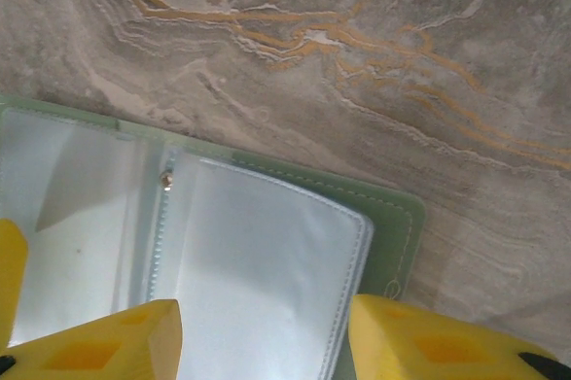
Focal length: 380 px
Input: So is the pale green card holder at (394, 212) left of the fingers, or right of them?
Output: right
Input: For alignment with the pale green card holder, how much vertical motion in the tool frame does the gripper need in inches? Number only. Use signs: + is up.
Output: 0.6
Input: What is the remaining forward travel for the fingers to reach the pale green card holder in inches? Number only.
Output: 0.9
